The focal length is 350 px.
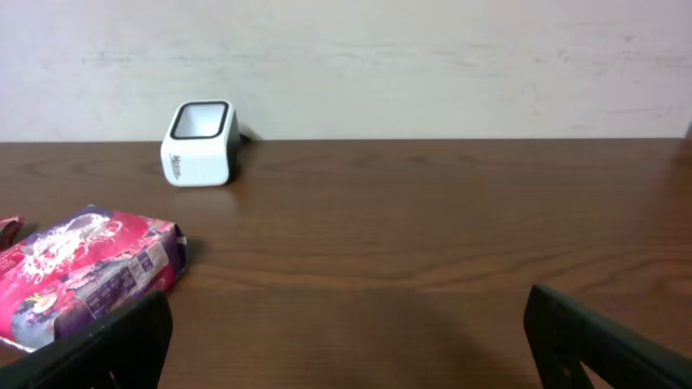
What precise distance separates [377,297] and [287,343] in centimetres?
8.7

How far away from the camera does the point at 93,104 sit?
0.593 m

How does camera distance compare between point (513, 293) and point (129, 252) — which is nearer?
point (129, 252)

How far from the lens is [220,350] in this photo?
0.885 feet

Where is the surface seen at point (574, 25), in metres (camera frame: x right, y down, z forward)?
(0.332, -0.240, 0.497)

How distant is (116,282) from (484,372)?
278 mm

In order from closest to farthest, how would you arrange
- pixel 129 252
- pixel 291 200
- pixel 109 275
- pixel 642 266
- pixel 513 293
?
1. pixel 109 275
2. pixel 129 252
3. pixel 513 293
4. pixel 642 266
5. pixel 291 200

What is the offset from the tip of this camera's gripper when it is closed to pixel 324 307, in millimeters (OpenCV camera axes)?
(-15, 64, 208)

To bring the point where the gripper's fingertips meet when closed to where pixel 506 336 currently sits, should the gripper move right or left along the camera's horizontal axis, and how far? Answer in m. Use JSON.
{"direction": "right", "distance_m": 0.128}

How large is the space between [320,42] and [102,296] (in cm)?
43.0

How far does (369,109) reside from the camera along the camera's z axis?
1.887 ft

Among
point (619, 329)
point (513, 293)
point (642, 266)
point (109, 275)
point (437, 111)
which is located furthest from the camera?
point (437, 111)

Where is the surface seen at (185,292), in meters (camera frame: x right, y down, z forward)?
(-0.145, 0.092, 0.323)

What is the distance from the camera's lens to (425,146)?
1.920 feet

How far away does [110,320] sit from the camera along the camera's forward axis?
7.5 centimetres

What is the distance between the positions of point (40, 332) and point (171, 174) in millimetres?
274

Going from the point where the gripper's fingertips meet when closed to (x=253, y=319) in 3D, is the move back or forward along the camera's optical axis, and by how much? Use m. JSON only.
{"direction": "forward", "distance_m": 0.200}

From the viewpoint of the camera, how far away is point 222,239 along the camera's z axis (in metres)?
0.389

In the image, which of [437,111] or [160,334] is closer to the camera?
[160,334]

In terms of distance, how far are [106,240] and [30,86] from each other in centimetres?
49.3

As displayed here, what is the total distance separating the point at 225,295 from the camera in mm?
318

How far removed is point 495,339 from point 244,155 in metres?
0.451

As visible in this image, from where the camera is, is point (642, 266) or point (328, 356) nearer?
point (328, 356)

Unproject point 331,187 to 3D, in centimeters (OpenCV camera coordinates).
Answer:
(-1.6, -0.8, 47.8)

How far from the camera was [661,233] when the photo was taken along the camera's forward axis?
37.5 centimetres

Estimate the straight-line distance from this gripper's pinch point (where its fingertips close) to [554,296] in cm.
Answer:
5.3

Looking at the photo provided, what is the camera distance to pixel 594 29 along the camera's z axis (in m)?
0.499
